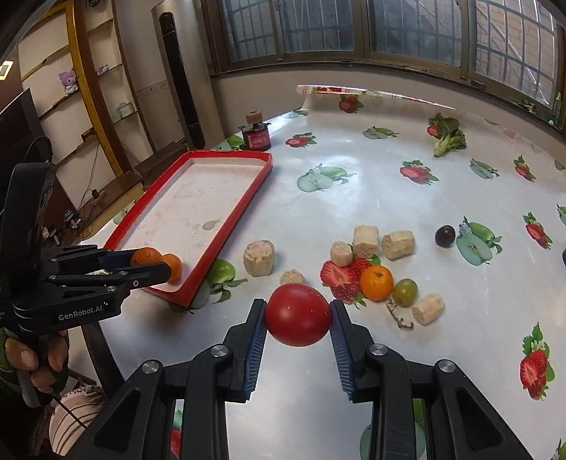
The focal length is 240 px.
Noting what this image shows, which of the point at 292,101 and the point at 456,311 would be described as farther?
the point at 292,101

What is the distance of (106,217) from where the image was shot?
141.6 cm

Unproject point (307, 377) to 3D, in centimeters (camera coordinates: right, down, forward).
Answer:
(2.0, 12.7, 17.4)

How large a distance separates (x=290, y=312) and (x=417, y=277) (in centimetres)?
19.2

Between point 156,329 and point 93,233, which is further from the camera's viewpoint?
point 93,233

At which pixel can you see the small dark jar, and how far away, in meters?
(257, 134), 0.469 meters

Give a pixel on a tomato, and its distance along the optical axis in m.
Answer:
(298, 314), 0.099 m

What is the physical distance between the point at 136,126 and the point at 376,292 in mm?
2237

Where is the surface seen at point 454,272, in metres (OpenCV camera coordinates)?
(0.200, 0.046, 0.218)

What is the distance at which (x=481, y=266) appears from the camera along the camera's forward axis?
214 mm

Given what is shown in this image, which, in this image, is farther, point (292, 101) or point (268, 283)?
point (292, 101)

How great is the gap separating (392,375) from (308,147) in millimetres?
482

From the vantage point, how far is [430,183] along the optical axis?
340mm

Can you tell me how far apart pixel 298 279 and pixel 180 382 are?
170mm

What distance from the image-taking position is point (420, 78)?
920mm

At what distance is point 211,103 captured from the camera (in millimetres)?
1818

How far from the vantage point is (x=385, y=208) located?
0.31 meters

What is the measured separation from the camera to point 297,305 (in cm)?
10.1

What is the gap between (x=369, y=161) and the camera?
1.344 feet
